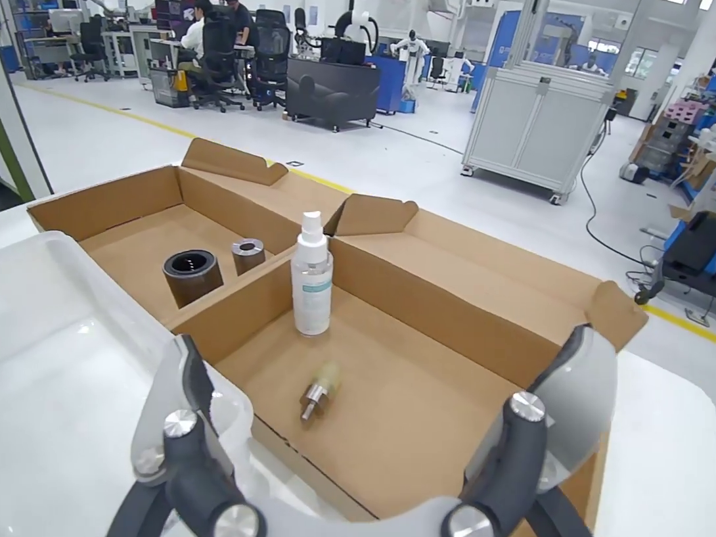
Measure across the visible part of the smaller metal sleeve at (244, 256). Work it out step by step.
Real size ≈ 3.6 cm
Opposite edges: (233, 259), (264, 252)
Size in pixels = √((264 - 233)² + (259 - 252)²) = 32 px
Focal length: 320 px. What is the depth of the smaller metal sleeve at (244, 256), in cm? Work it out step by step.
Depth = focal length · real size / size in pixels = 320 · 3.6 / 32 = 36.0 cm
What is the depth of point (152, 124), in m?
3.021
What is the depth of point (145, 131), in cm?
283.4
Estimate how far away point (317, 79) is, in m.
3.195
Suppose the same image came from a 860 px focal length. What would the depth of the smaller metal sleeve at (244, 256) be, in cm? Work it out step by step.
Depth = focal length · real size / size in pixels = 860 · 3.6 / 32 = 96.8 cm
